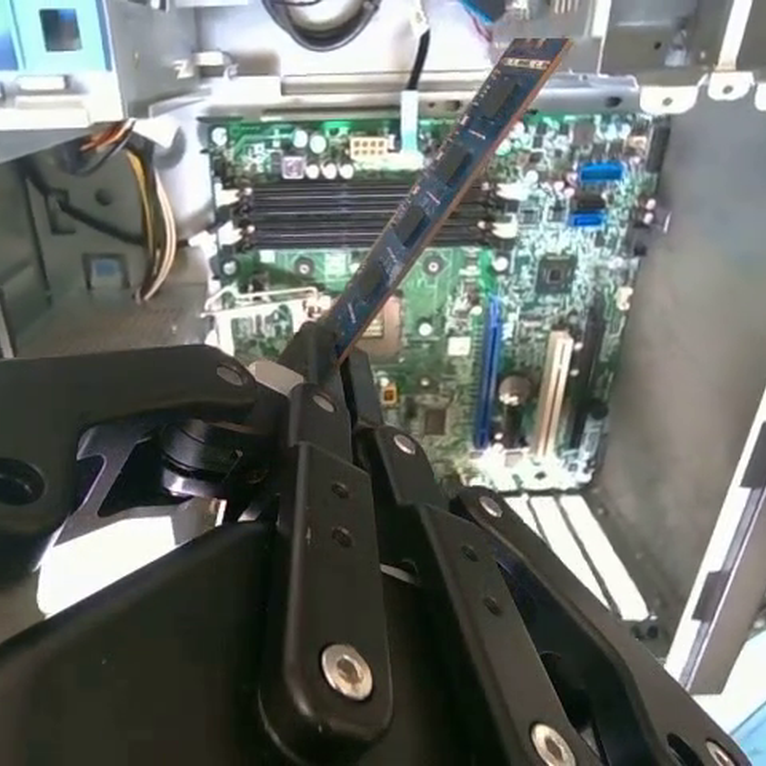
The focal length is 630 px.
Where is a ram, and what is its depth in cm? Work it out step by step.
Position in the image: (442, 192)
Edges: (331, 338), (545, 38)
Size in the image = √((545 − 331)² + (338 − 38)²) = 369 px
Actual size ≈ 8.3 cm
Distance from the camera = focal length × actual size / size in the image = 630 × 8.3 / 369 = 14.2 cm
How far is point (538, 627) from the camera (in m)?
0.097
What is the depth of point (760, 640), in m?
0.482
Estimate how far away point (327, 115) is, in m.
0.334
